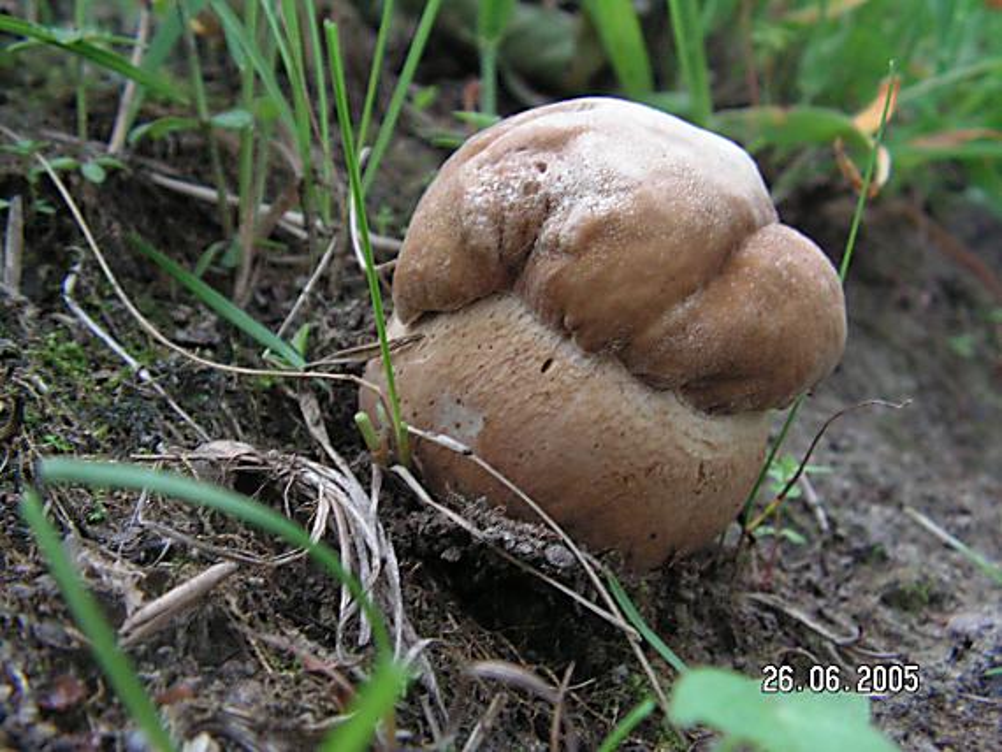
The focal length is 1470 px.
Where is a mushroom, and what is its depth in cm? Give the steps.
Location: (609, 324)
Endpoints: (493, 127), (725, 524)
Size in the image = √((725 − 493)² + (524 − 127)²) = 460 px
Actual size ≈ 6.4 cm
Distance from the camera = focal length × actual size ÷ size in the image = 1470 × 6.4 ÷ 460 = 20.5 cm
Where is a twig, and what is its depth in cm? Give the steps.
Location: (565, 538)
Endpoints: (410, 426), (667, 710)
Size in the image = √((667 − 410)² + (710 − 426)²) = 383 px
Actual size ≈ 5.4 cm
Distance from the camera = focal length × actual size ÷ size in the image = 1470 × 5.4 ÷ 383 = 20.7 cm
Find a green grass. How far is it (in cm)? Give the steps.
Location: (842, 278)
Endpoints: (744, 527), (895, 64)
Size in the image = √((895 − 744)² + (527 − 64)²) = 487 px
Actual size ≈ 7.3 cm
Distance from the camera = focal length × actual size ÷ size in the image = 1470 × 7.3 ÷ 487 = 22.0 cm
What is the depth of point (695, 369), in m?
0.203
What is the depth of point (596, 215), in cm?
19.7
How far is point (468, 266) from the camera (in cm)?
20.8
